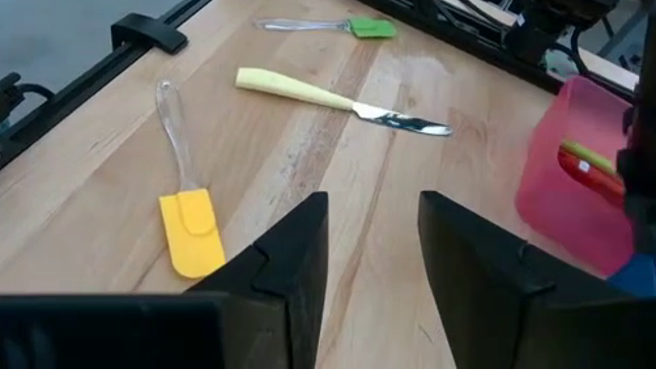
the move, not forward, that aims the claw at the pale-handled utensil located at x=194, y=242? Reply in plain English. Shift 0.095 m left and 0.097 m down.
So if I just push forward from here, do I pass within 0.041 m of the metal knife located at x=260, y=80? no
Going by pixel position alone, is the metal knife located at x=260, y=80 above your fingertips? Yes.
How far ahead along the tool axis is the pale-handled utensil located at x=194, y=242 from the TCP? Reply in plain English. About 0.124 m along the axis.
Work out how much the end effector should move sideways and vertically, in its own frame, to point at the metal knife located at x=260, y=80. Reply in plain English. Move 0.072 m left and 0.030 m down.
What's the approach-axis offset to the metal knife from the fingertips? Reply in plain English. Approximately 0.267 m.
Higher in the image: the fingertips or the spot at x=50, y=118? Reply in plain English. The spot at x=50, y=118 is higher in the image.
